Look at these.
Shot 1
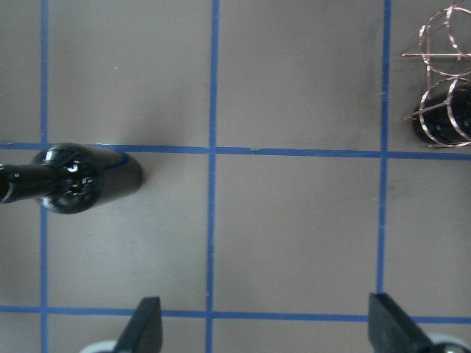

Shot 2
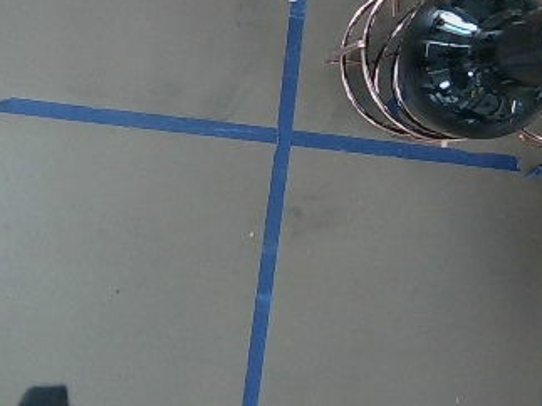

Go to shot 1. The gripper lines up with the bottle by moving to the left.
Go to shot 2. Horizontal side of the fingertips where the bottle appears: right
